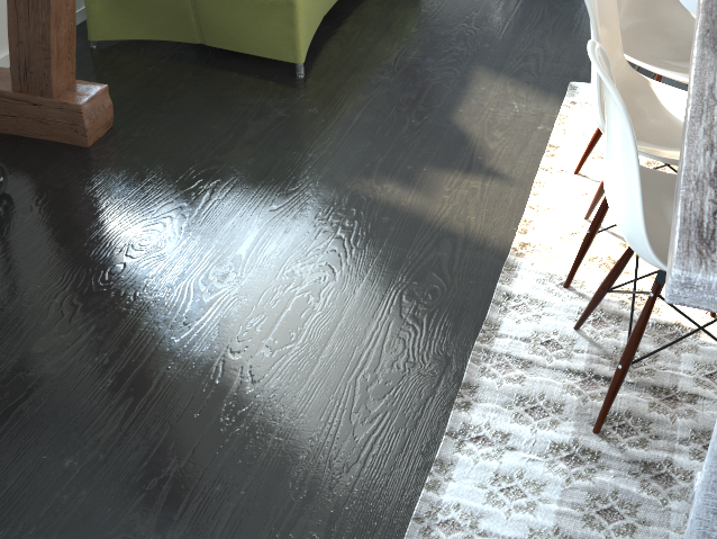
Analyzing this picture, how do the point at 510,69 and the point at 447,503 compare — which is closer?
the point at 447,503

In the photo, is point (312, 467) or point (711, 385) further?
point (711, 385)

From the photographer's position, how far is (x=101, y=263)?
274cm

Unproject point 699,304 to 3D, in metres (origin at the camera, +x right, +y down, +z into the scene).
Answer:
(0.46, 0.05, 1.34)

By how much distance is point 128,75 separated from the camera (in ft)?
12.5

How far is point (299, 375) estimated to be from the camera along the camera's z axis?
2.35 metres

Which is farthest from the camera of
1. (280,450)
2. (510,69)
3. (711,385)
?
(510,69)

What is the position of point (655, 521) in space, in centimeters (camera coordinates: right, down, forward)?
(60, 51, 197)

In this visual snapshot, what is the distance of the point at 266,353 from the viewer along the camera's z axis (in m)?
2.42

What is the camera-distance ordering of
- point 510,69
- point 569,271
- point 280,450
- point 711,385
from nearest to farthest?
point 280,450 → point 711,385 → point 569,271 → point 510,69

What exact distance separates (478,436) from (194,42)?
2.38 meters

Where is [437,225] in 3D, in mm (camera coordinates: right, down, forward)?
(234, -128, 2937)

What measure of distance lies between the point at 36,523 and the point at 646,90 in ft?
6.16

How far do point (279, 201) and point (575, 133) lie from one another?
111 centimetres

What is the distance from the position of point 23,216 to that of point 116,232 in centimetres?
29

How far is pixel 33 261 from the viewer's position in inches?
108

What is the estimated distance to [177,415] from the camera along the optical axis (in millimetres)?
2227

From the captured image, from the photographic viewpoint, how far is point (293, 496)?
202 centimetres

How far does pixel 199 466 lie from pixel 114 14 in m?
2.42

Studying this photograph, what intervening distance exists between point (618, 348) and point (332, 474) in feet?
2.72

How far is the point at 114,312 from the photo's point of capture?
8.37ft

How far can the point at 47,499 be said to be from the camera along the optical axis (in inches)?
79.3

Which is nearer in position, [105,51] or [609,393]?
[609,393]
